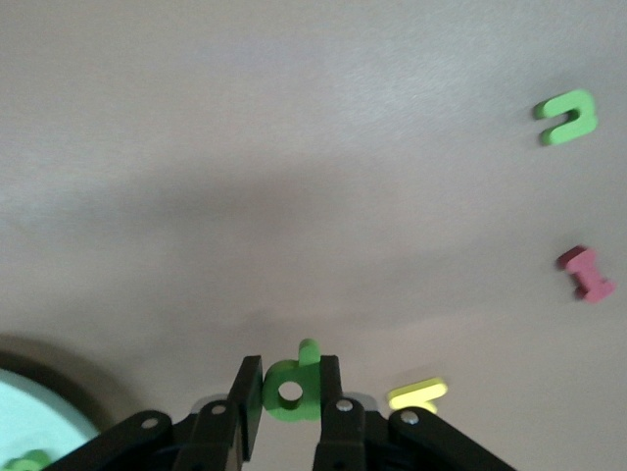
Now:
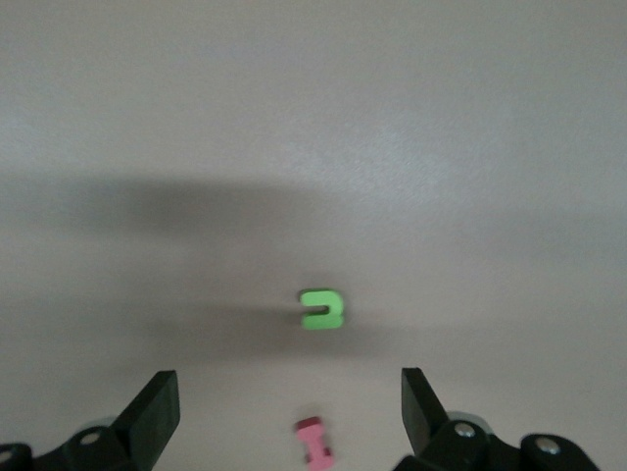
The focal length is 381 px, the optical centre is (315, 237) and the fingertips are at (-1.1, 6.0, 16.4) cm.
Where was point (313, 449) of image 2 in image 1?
[589, 278]
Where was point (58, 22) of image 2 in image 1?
out of view
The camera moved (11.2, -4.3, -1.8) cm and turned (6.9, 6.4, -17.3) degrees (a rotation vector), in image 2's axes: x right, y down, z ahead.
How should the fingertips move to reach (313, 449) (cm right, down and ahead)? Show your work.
In image 1: (589, 278)
Lens distortion: small
With the camera's turn undone = (589, 278) rotated by (-6.9, -6.4, 17.3) degrees = (507, 392)
Parallax in x = 507 − 313 = 194 px
Pixels from centre = 507 − 315 = 192 px
Depth = (focal length × move right − pixels from centre × move ahead) / parallax = (381 × 11.2 − 192 × (-1.8)) / 194 = (4267.2 − (-345.6)) / 194 = 4612.8 / 194 = 23.8 cm
Right of the camera ≈ -0.1 cm
Down from the camera ≈ 13.4 cm
From the fingertips = (right, down, depth) − fingertips = (-0.1, 13.4, 23.8) − (-1.1, 6.0, 16.4) = (1.0, 7.4, 7.4) cm
Between the fingers? no
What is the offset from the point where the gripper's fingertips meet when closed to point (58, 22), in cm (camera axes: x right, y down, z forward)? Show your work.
In image 1: out of view, so can't triangulate
Depth by eye ≈ 20.4 cm
Right of the camera ≈ -14.0 cm
Down from the camera ≈ -11.7 cm
From the fingertips = (right, down, depth) − fingertips = (-14.0, -11.7, 20.4) − (-1.1, 6.0, 16.4) = (-12.9, -17.7, 4.0) cm
Between the fingers? no
